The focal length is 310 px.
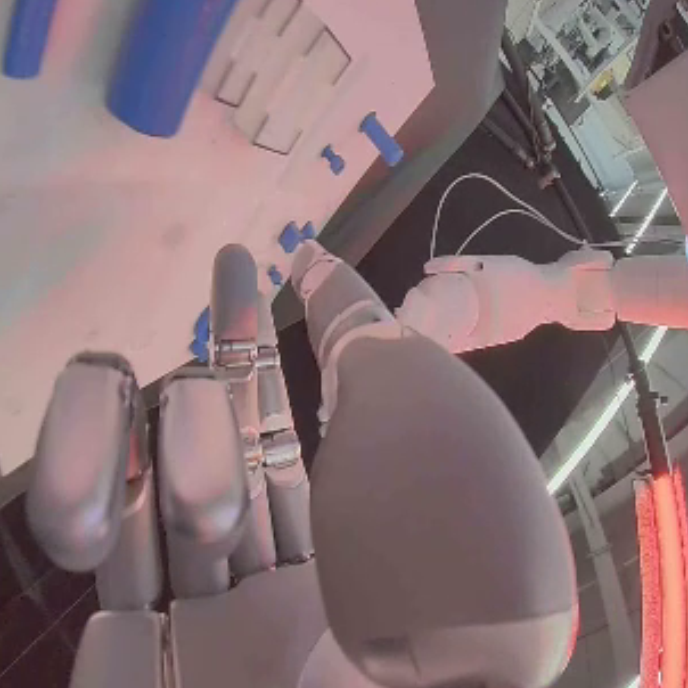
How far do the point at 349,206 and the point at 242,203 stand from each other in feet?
0.773

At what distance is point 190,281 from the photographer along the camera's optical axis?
246mm

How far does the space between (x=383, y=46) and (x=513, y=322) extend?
334mm

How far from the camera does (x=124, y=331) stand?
20.8 centimetres

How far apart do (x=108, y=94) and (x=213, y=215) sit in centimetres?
12.1

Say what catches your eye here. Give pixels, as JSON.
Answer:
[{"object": "cylinder", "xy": [169, 26]}]

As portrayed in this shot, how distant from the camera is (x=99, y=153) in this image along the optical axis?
102 mm

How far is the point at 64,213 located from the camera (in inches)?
4.08

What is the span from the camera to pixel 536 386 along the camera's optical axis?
1073 millimetres

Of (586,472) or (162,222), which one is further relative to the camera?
(586,472)

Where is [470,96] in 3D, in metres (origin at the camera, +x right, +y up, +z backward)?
(0.216, 0.340, -0.443)

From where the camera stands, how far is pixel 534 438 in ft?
3.587

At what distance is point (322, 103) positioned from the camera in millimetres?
178

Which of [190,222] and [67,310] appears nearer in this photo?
[67,310]

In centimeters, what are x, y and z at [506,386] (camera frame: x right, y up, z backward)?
(63.0, -12.1, -108.8)

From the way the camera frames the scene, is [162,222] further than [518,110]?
No

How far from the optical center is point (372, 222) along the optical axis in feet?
2.054

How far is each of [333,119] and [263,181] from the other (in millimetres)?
71
